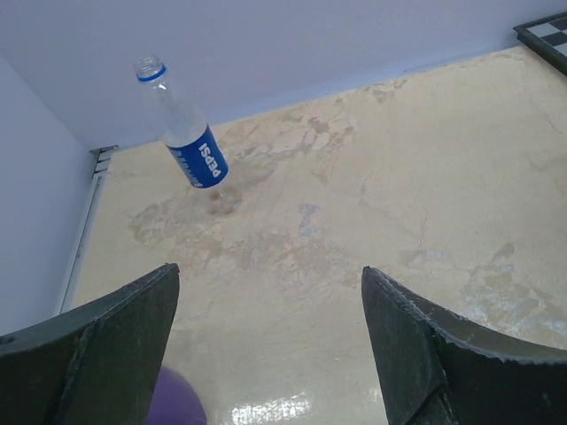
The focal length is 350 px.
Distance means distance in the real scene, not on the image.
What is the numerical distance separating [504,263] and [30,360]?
0.43 meters

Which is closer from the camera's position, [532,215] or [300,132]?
[532,215]

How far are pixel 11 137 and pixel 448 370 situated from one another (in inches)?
26.09

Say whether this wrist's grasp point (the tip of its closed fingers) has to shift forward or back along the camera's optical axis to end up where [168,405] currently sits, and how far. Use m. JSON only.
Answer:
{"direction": "forward", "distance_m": 0.163}

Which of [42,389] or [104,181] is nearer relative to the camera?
[42,389]

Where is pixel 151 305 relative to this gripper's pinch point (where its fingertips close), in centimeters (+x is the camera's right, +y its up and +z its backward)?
(-3.8, -0.6, 3.3)

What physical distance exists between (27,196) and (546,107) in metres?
0.79

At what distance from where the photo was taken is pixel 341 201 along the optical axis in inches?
19.00

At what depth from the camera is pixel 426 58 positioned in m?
0.63

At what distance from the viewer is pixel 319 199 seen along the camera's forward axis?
1.615ft

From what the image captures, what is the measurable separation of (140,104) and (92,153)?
164 mm

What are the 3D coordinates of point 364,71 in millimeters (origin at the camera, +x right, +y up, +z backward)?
(139, 266, -634)

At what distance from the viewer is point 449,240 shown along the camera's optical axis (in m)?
0.41

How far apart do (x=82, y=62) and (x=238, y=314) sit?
19.35 inches

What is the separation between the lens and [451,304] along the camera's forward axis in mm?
371

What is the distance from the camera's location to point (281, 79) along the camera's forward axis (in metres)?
0.63

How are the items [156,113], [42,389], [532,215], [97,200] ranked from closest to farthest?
[42,389] → [156,113] → [532,215] → [97,200]

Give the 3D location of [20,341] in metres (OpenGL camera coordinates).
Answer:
(-0.054, -0.025, -0.069)

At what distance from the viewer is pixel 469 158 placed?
1.573 feet

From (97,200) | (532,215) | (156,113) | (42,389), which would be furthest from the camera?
(97,200)

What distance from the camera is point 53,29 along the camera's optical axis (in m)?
0.53

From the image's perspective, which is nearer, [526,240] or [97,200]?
[526,240]

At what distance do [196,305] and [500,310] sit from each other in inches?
13.68

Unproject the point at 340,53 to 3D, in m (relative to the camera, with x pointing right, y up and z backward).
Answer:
(0.091, 0.287, -0.610)

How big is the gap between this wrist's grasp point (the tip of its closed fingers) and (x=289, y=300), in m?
0.28

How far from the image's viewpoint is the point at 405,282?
396 mm

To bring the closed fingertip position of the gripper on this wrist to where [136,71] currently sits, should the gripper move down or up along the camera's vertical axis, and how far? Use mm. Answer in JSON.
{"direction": "up", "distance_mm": 172}
